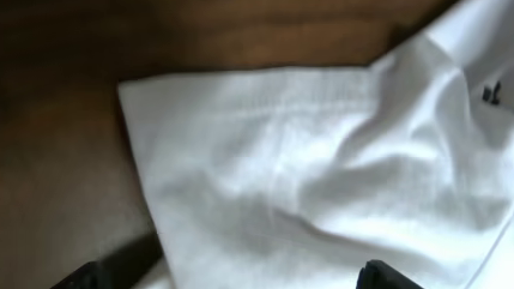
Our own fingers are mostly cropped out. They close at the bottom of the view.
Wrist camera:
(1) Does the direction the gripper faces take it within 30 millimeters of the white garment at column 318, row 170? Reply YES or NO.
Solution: NO
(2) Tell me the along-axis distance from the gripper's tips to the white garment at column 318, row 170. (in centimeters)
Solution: Approx. 8.7 centimeters
